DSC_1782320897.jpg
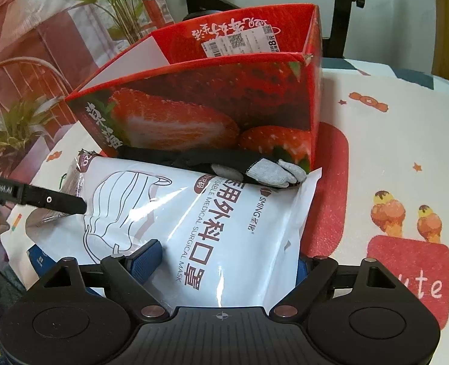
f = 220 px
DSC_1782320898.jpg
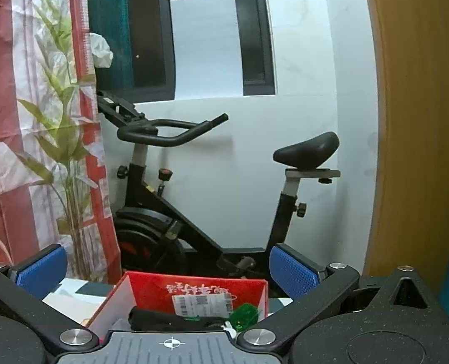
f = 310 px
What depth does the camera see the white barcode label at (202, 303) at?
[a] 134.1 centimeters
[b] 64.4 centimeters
b
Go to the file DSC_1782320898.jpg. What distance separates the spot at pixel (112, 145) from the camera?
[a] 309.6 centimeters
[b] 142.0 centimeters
b
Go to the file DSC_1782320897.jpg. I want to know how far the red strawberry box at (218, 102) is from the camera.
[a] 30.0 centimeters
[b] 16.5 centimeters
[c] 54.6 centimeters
b
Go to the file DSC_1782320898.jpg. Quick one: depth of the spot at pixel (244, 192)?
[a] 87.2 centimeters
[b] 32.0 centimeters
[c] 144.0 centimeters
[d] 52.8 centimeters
c
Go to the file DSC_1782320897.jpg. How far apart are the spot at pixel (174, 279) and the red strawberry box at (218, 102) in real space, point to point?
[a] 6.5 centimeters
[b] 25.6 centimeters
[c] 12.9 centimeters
c
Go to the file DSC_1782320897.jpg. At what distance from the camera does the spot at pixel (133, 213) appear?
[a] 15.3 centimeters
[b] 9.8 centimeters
a
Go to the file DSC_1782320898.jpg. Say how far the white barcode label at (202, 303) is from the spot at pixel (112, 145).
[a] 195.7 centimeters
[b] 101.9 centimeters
b
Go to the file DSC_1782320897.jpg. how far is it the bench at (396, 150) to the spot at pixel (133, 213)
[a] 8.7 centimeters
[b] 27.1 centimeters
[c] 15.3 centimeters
b
